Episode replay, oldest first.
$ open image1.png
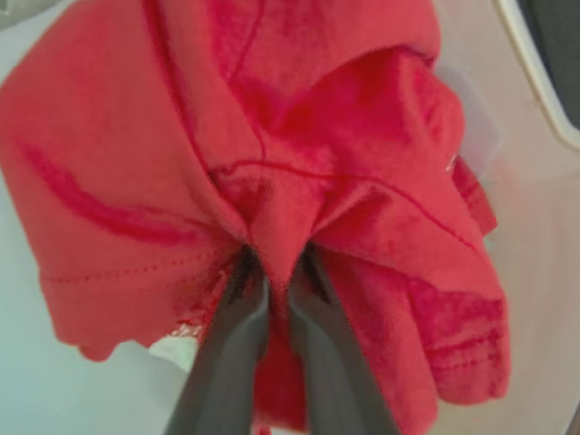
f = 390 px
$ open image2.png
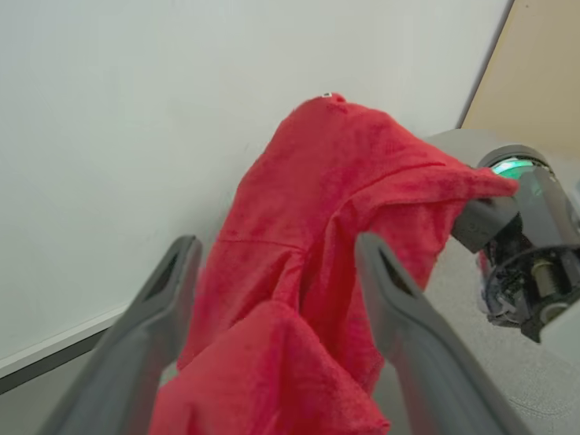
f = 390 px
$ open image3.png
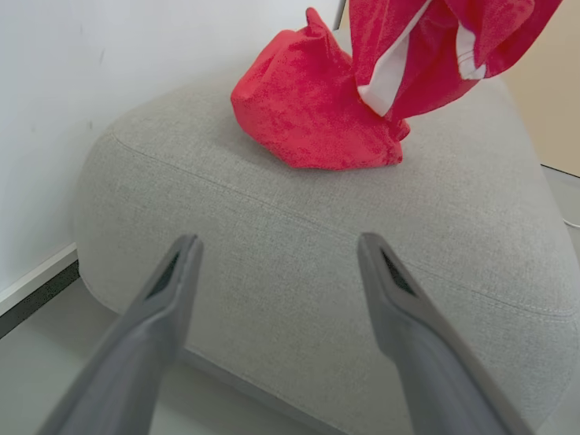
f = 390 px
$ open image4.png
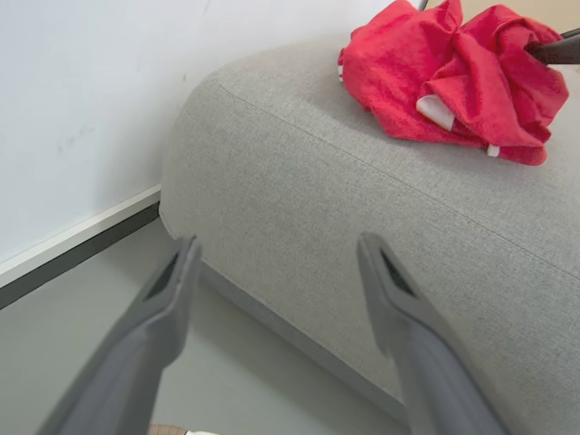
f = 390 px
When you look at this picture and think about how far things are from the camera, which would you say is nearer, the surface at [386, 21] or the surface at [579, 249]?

the surface at [579, 249]

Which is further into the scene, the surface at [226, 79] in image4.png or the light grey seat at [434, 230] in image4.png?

the surface at [226, 79] in image4.png

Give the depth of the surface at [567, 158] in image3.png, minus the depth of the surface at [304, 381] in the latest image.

39.0 in

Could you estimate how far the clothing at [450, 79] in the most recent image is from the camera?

~14.4 in

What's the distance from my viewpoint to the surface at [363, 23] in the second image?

~33.6 in

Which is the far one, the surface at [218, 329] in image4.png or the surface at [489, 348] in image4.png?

the surface at [218, 329] in image4.png

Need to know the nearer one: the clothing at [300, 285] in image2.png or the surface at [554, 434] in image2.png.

the clothing at [300, 285] in image2.png

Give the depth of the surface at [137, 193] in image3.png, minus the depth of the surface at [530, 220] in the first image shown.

9.6 in

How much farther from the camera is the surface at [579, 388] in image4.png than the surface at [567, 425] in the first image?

8.4 in

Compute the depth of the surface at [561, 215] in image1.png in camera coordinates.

~5.2 in

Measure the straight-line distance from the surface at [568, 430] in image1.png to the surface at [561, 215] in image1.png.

~2.7 in

